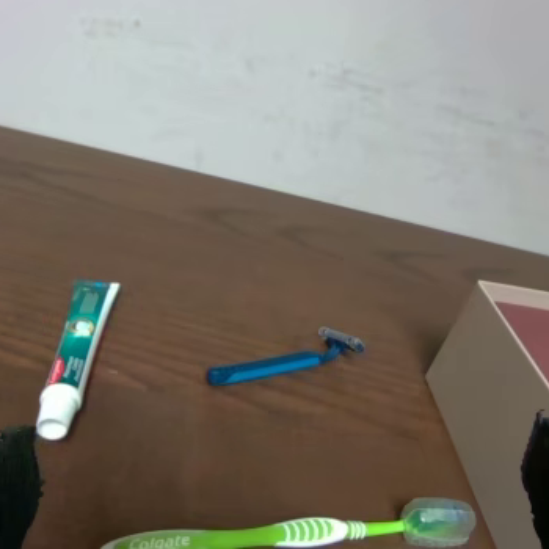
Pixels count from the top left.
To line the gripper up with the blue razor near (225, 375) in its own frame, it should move 30 mm left and 136 mm down.
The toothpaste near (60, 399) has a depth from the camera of 268 mm.
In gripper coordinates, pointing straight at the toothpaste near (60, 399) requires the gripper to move down.
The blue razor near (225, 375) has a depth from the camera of 330 mm.
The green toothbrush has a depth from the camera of 266 mm.
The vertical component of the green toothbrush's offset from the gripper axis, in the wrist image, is 164 mm down.
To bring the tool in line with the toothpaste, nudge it left.
